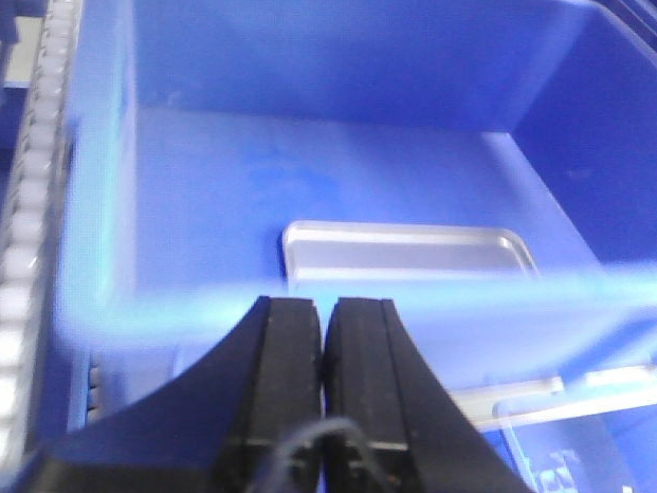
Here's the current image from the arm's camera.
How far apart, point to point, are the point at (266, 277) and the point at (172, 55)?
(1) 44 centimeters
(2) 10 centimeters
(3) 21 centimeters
3
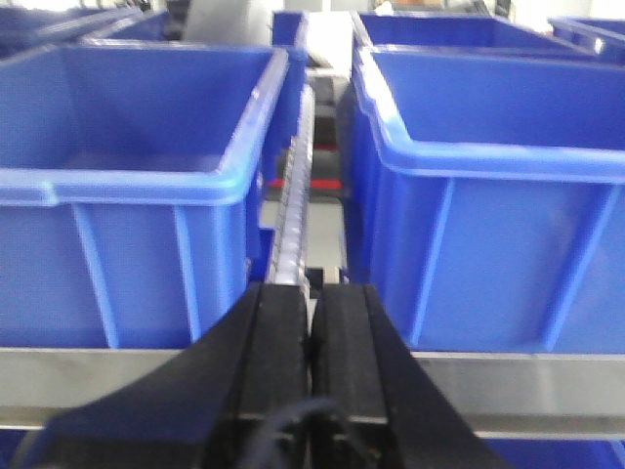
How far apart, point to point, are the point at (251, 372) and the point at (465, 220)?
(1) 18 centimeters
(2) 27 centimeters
2
